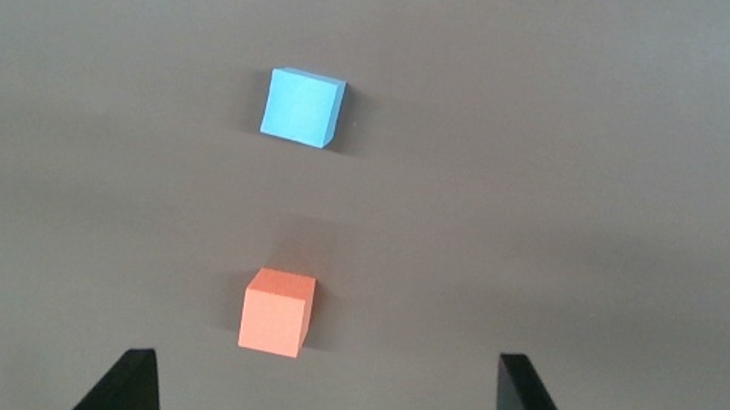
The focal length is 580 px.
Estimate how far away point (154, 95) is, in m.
0.600
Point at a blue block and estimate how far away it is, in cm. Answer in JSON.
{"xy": [302, 106], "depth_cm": 53.0}
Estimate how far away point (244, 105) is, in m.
0.595
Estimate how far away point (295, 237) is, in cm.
61.7
